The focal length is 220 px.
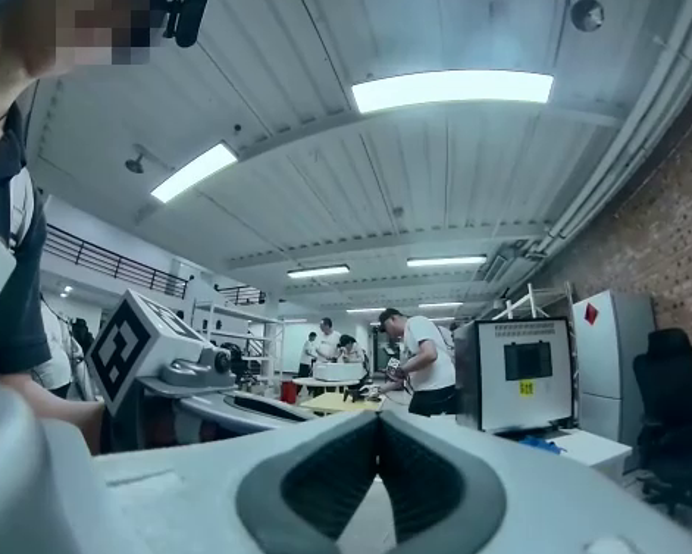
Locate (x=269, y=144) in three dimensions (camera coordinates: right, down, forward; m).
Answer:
(-0.673, -1.137, 1.780)

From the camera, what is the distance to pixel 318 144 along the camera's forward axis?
1691mm

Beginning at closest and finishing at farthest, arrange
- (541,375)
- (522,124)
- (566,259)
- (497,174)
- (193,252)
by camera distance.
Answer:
(541,375), (522,124), (497,174), (566,259), (193,252)

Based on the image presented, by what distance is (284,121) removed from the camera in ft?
5.517

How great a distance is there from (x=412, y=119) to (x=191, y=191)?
8.388ft

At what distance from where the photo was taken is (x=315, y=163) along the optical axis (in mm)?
2162

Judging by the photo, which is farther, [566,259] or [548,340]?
[566,259]

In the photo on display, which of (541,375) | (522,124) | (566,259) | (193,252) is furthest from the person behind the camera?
(193,252)

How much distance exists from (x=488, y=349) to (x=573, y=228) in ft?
8.403

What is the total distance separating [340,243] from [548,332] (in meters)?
3.128

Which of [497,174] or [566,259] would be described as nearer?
[497,174]

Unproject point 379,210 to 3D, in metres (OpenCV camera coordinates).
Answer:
(0.421, -0.860, 2.807)

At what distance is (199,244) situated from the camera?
3683mm

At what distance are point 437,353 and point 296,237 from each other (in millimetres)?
2800

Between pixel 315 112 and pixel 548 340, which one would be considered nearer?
pixel 548 340

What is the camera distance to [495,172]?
1915 mm

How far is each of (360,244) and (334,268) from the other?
2.031ft

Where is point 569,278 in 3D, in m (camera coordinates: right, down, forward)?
(3.044, -0.070, 2.159)

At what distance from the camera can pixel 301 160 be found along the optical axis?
2130mm

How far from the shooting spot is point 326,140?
164.4cm

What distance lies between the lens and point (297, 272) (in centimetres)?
396.6

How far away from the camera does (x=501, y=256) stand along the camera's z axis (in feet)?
10.086

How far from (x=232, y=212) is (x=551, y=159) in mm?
3775
